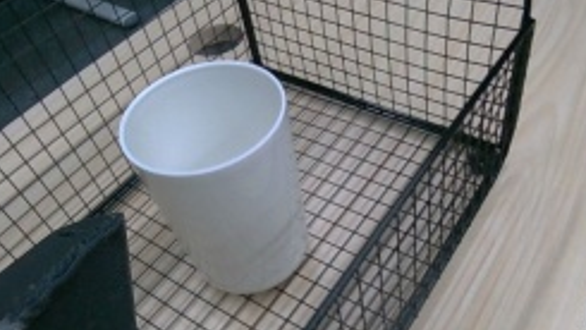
Prompt: farther from camera: the surface at column 453, row 101 than the surface at column 166, row 87?
Response: yes

Prompt: the depth at the surface at column 89, row 166?
Response: about 379 millimetres

Prompt: What distance separates the surface at column 582, row 264 from the camera?
Response: about 268 millimetres

